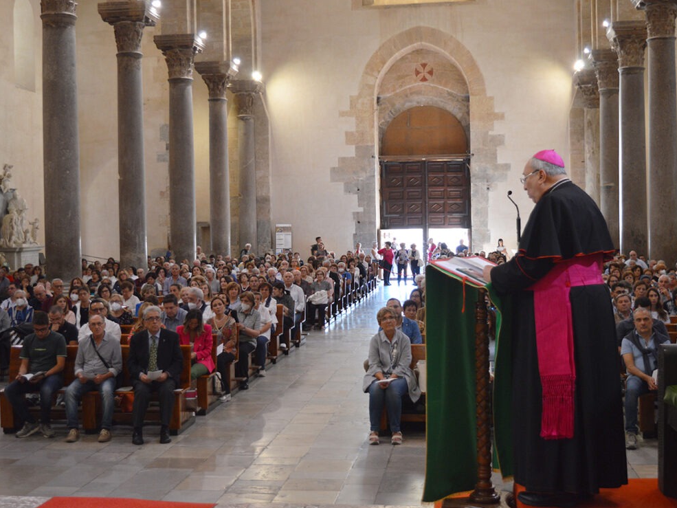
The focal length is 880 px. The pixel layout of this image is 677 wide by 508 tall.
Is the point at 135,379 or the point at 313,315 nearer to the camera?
the point at 135,379

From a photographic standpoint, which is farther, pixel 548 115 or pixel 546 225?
pixel 548 115

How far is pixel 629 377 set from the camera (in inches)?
315

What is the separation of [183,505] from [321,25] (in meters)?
26.4

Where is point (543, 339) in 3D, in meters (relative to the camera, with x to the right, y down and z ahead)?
(1.01, 0.42, 4.34)

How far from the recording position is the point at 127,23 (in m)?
17.9

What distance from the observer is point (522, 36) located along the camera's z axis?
2969 centimetres

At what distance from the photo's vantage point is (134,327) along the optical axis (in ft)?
30.6

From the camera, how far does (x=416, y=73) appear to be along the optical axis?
31.3 metres

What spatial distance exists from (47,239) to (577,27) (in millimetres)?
20044

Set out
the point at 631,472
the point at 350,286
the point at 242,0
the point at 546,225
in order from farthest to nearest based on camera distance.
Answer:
the point at 242,0 > the point at 350,286 > the point at 631,472 > the point at 546,225

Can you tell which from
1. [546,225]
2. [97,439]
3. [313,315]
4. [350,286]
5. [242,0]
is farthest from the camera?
[242,0]

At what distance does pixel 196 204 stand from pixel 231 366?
20.5 meters

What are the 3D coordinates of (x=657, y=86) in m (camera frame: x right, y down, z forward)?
(6.25, -3.29, 17.26)

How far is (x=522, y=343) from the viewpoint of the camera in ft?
14.6

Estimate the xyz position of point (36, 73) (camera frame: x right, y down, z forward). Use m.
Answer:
(-8.74, -5.24, 25.40)

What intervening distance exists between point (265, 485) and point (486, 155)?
24.7 metres

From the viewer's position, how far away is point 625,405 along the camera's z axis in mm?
8150

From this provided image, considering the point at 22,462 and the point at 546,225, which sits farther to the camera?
the point at 22,462

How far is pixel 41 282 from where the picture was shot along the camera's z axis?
1335 centimetres

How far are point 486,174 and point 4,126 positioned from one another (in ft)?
51.2

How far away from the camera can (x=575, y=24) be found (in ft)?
95.1

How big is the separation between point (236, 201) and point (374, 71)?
6.62 meters
